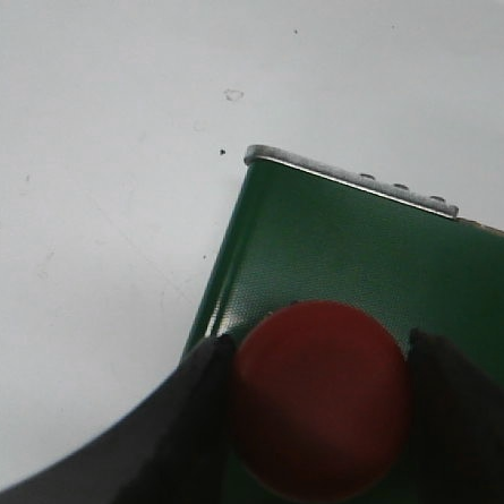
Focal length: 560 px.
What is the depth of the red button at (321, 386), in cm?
10.3
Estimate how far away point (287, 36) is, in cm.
29.2
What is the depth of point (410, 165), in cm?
28.6
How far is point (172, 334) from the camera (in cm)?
25.9
